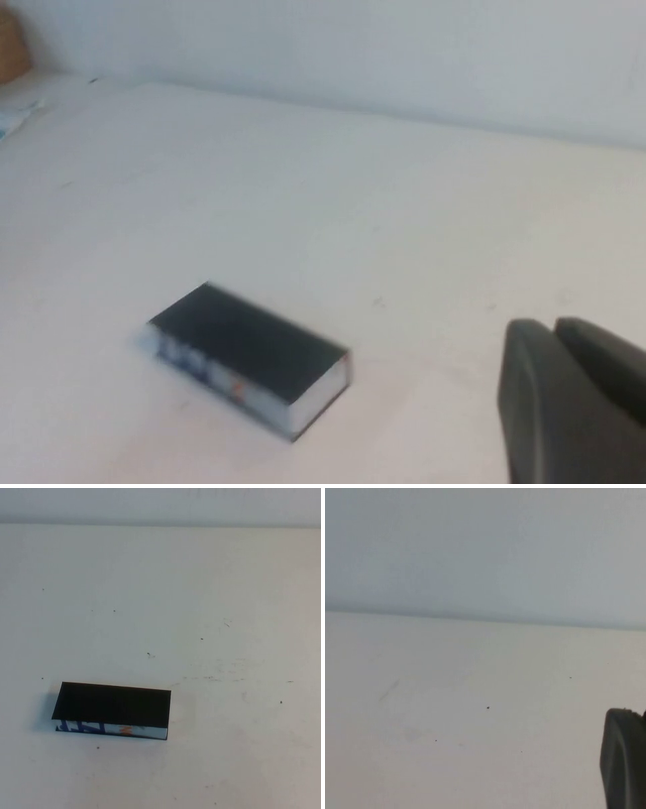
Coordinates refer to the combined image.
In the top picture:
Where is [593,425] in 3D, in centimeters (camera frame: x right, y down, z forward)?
(3.2, 2.0, 7.3)

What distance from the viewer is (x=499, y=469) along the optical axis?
363mm

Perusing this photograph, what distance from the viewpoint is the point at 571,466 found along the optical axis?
0.061 metres

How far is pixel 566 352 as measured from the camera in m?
0.097

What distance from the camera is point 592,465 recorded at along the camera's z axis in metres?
0.061

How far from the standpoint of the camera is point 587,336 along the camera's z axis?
104 mm

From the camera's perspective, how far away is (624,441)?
0.222 ft

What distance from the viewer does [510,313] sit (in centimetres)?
47.4

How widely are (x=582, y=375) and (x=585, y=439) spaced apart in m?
0.023

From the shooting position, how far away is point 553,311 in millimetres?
473

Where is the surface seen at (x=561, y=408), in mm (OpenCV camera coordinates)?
(30, 19, 78)

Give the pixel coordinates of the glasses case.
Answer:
(251, 355)
